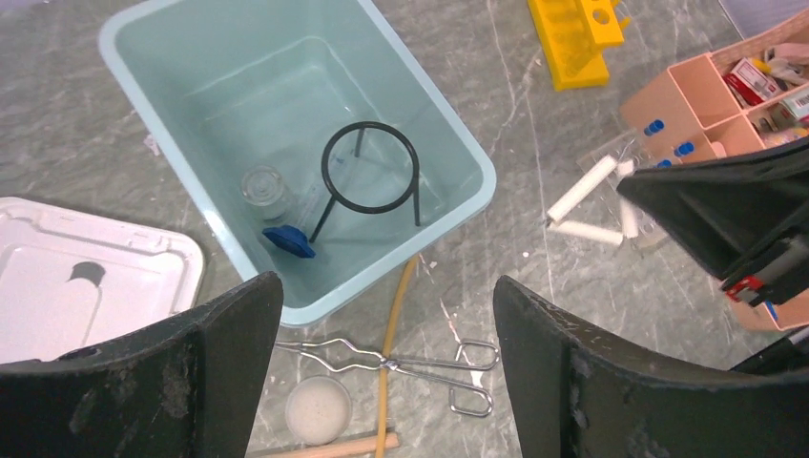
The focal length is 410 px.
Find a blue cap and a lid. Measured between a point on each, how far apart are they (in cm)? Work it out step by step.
Blue cap: pixel (284, 236), depth ≈ 39.4 cm
Lid: pixel (99, 274), depth ≈ 40.6 cm
Difference in the image plane ≈ 19.3 cm
Depth difference = 40.6 - 39.4 = 1.2 cm
Distance = sqrt(difference in the image plane^2 + depth difference^2) = sqrt(19.3^2 + 1.2^2) = 19.3 cm
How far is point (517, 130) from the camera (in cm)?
52.2
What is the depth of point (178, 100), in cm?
41.5
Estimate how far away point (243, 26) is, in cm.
39.3
